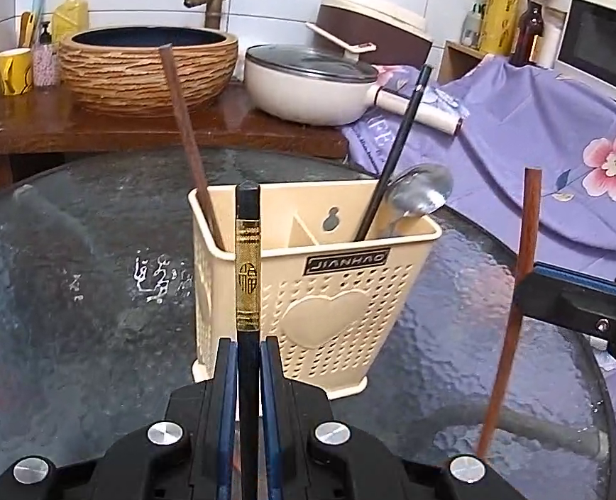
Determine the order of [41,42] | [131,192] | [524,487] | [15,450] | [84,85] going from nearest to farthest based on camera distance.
[15,450], [524,487], [131,192], [84,85], [41,42]

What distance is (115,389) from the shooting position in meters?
0.296

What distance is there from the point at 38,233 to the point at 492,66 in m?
1.117

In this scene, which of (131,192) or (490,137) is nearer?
(131,192)

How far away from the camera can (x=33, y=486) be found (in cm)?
5.6

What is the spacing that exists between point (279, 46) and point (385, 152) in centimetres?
34.0

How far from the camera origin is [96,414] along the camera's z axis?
274 millimetres

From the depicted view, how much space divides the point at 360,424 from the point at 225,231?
7.12 inches

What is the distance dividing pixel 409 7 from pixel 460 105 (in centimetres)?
49.4

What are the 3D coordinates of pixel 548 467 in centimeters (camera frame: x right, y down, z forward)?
(21.5, 18.6, 30.3)

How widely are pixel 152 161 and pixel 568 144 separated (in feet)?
2.763

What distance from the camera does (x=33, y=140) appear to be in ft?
2.123

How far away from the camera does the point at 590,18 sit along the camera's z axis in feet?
2.619

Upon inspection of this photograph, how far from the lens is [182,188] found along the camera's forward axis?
568 mm

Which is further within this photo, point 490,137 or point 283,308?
point 490,137

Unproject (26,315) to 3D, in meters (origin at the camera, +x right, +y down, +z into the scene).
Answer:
(-0.250, 0.061, 0.329)

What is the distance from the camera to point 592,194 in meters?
0.731

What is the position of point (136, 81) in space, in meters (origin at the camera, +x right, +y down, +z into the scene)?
(-0.296, -0.298, 0.684)

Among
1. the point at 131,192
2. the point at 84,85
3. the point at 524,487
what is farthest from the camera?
the point at 84,85

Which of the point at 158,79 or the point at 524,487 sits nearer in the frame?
the point at 524,487

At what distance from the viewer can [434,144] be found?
83.1cm

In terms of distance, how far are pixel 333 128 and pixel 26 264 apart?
64.7 centimetres

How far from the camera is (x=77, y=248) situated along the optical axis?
0.422m
